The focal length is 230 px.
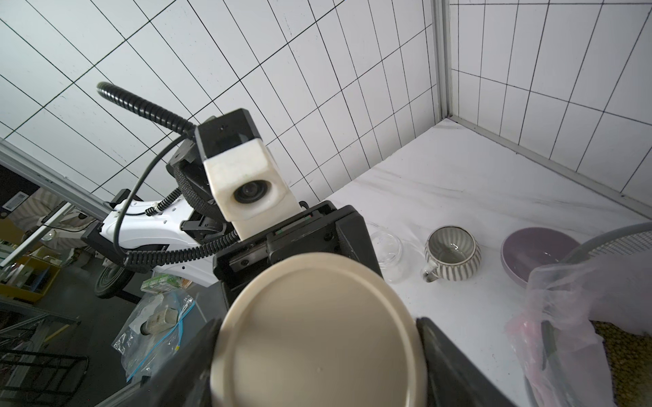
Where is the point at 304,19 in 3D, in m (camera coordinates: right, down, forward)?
(-0.028, -0.403, 0.536)

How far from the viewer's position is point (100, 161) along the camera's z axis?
0.565 meters

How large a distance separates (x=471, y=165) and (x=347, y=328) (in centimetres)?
71.7

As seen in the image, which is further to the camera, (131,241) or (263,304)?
(131,241)

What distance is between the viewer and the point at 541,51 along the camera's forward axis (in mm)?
456

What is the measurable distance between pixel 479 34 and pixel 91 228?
36.22 inches

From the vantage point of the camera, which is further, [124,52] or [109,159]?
[109,159]

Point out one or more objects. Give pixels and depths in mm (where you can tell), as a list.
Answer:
- ribbed mug [452, 257]
- purple bowl [536, 253]: 441 mm

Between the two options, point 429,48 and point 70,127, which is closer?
point 70,127

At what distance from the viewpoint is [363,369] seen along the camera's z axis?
0.076 meters

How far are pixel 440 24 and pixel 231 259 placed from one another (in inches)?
30.60

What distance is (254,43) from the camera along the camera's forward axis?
0.531m

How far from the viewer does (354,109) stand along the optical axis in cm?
70.4

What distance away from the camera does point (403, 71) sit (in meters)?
0.684

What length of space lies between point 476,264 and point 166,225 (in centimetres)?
54.5

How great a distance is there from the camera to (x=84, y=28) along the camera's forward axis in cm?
43.0

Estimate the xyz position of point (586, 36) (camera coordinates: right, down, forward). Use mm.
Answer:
(459, -265, 388)

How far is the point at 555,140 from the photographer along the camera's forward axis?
0.518 metres
